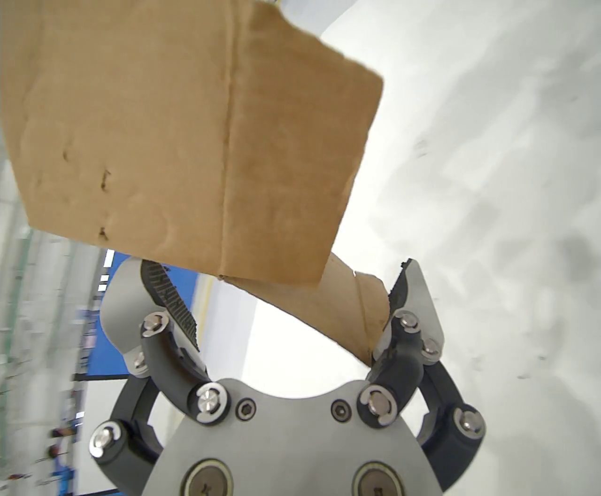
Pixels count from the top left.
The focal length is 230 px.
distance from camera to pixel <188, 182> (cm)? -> Approximately 6.7 centimetres
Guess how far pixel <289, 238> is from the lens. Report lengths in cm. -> Approximately 7.9 centimetres
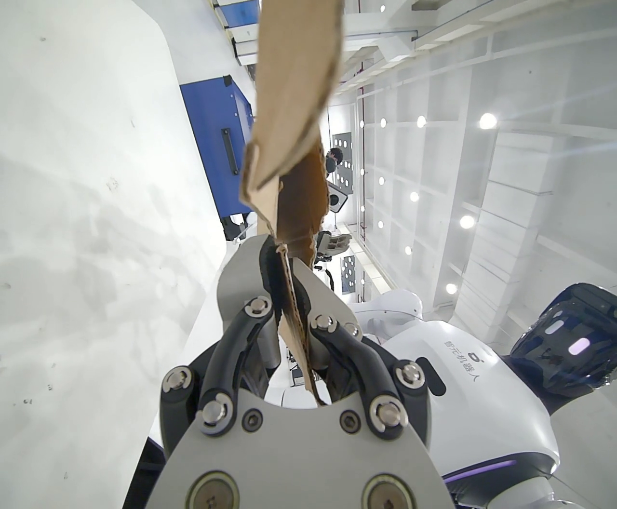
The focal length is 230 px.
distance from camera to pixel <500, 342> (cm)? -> Approximately 513.2 centimetres
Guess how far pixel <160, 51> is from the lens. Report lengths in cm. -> Approximately 47.9 centimetres
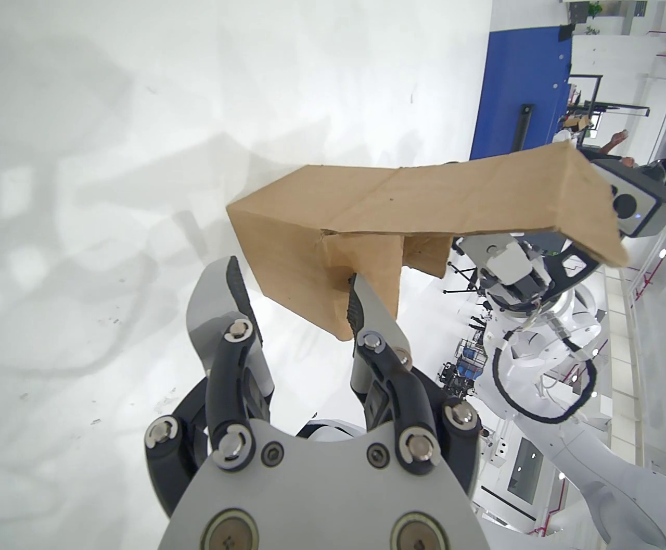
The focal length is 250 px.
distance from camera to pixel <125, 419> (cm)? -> Approximately 14.8 centimetres
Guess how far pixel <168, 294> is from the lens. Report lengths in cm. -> Approximately 14.7 centimetres
